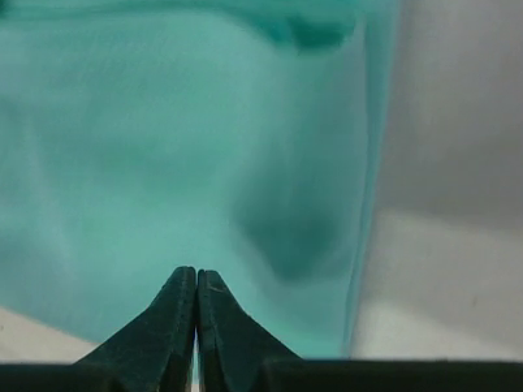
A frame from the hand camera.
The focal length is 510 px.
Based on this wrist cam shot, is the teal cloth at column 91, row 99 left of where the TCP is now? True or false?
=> true
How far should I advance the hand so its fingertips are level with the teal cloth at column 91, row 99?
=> around 0.065 m
